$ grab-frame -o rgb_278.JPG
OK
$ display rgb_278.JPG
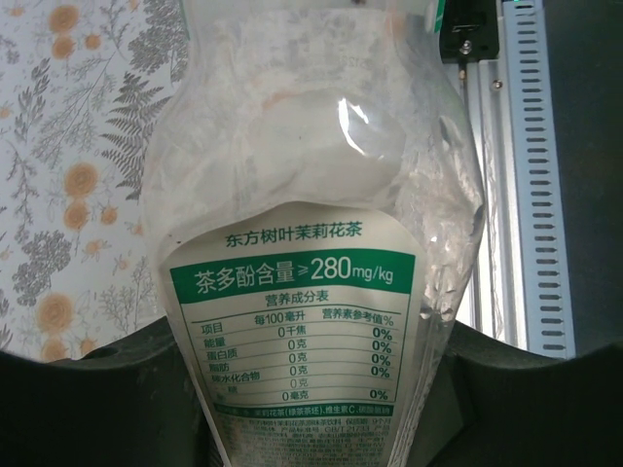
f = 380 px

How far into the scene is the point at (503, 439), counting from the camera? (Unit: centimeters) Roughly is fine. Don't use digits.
six centimetres

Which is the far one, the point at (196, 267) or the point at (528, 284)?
the point at (528, 284)

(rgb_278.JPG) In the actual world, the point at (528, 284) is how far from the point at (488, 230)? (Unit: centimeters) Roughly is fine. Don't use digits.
six centimetres

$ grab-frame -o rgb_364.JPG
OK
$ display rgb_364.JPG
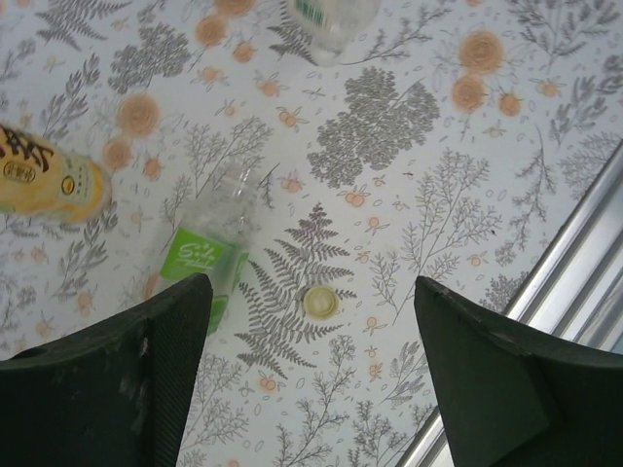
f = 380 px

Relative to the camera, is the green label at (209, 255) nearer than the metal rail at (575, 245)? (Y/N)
Y

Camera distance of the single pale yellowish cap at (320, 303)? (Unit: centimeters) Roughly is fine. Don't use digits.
thirty-four centimetres

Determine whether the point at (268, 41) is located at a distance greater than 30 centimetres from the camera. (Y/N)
Y

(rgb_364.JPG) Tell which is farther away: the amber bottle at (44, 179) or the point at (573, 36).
the point at (573, 36)

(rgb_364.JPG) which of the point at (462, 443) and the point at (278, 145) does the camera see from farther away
the point at (278, 145)

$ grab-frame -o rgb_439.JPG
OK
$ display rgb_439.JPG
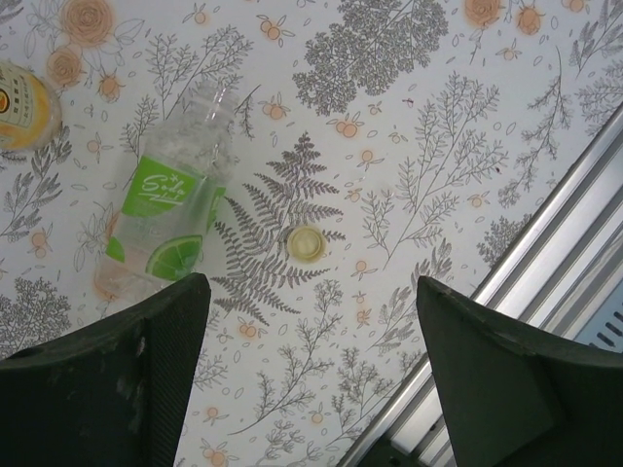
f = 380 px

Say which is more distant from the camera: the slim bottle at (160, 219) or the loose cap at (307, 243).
the loose cap

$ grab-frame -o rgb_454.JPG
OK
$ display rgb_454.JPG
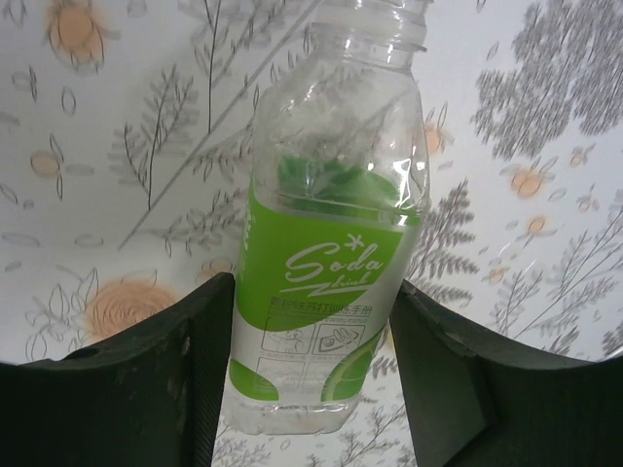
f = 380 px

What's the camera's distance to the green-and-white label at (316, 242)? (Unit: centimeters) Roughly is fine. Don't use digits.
eleven centimetres

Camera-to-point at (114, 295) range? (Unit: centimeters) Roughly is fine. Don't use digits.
seventeen centimetres

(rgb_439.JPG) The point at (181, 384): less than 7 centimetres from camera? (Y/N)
N

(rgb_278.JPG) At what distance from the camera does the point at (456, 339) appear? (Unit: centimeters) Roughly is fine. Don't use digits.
eight centimetres

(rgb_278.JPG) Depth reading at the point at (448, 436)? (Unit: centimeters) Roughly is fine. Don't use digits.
seven centimetres

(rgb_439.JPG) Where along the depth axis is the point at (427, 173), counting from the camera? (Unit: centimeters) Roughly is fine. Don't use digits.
thirty-one centimetres

